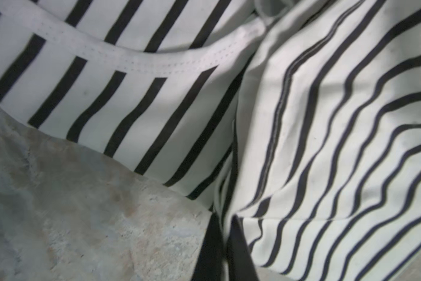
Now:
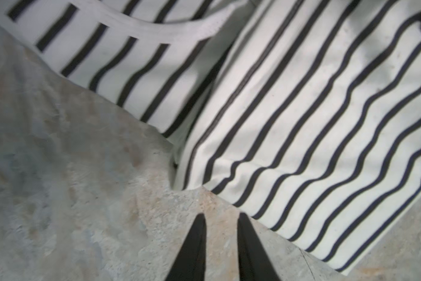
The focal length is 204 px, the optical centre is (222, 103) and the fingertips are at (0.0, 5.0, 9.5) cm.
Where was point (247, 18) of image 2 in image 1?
[259, 42]
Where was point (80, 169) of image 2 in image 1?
[60, 225]
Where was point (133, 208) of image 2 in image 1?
[127, 262]
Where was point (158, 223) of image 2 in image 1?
[157, 275]
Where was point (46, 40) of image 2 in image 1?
[6, 84]
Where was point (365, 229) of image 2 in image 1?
[388, 262]
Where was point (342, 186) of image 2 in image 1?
[365, 218]
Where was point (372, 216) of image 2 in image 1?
[397, 248]
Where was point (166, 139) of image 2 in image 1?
[168, 187]
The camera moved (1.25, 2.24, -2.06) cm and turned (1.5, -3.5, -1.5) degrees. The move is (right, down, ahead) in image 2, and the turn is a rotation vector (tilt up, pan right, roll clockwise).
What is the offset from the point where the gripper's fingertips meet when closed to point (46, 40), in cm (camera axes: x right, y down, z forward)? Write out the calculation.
Same point in image 1: (6, 84)
Lens distortion: small, but non-square pixels can throw off triangulation
Depth by eye ≈ 12.5 cm
Right of the camera ≈ -10.8 cm
Down from the camera ≈ -3.6 cm
Offset = (right, down, depth) − fingertips = (-10.8, -3.6, 12.5) − (0.0, 5.0, 9.5) = (-10.8, -8.6, 3.0) cm
Would the fingertips close on that exact spot? no
